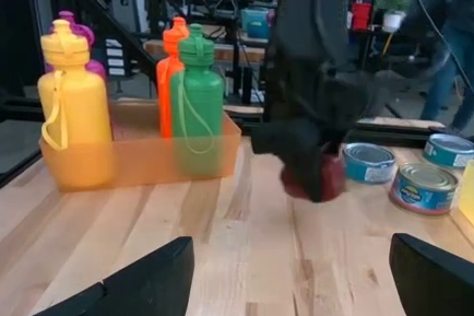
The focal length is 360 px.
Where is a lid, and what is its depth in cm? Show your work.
Location: (197, 48)
Endpoints: (178, 44), (213, 44)
Span in pixels = 213 - 178 = 35 px
Real span: about 4.4 cm
Depth = focal length * real span / span in pixels = 360 * 4.4 / 35 = 45.3 cm
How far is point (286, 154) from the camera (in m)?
0.345
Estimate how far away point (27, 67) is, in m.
3.124
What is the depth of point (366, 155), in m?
0.553
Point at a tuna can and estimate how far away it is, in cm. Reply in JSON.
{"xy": [369, 159], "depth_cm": 54.3}
